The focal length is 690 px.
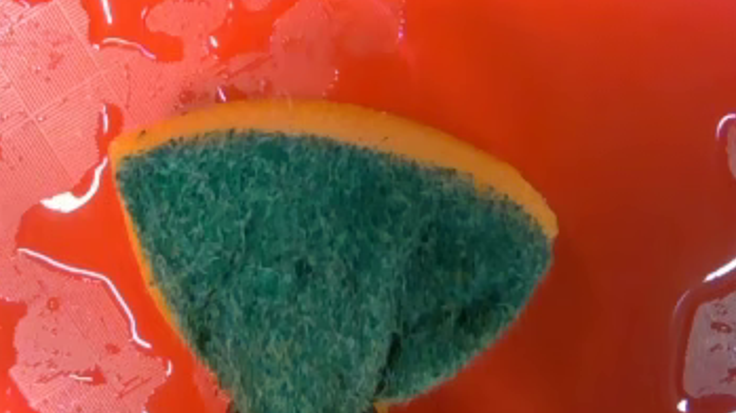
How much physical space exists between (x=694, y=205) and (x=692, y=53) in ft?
0.078

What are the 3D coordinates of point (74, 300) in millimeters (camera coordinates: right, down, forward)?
(-45, 15, 102)

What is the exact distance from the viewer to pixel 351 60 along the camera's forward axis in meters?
0.104

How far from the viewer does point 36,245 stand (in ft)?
0.331

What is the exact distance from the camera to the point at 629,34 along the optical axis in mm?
109

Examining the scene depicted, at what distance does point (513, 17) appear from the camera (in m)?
0.106

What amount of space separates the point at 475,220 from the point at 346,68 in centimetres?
3.1

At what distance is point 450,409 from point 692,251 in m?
0.046

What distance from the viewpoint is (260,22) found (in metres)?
0.101

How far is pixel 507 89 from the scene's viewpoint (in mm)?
107

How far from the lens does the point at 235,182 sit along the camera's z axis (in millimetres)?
82

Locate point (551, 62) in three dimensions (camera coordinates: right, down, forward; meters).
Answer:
(0.028, -0.022, 0.108)

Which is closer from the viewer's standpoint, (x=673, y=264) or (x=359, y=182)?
(x=359, y=182)

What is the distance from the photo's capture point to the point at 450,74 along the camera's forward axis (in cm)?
10.6

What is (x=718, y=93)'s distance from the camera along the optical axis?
0.111 meters

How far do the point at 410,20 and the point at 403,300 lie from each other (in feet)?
0.143

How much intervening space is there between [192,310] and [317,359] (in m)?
0.016

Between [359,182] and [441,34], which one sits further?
[441,34]

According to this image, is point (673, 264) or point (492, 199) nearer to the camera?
point (492, 199)

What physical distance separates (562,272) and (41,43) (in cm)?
8.8

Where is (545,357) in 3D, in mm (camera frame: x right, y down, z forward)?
(28, 24, 113)
